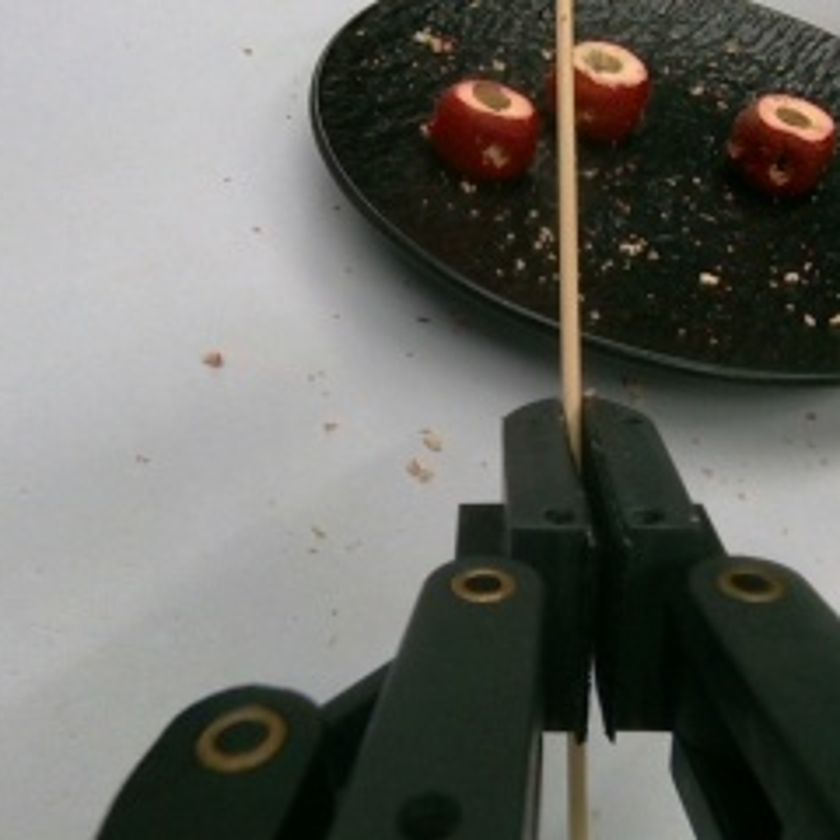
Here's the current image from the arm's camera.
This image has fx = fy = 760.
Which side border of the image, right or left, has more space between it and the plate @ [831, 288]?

Left

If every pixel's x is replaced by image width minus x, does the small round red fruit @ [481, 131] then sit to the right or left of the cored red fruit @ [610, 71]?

Right

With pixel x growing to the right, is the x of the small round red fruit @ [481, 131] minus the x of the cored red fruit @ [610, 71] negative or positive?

Negative

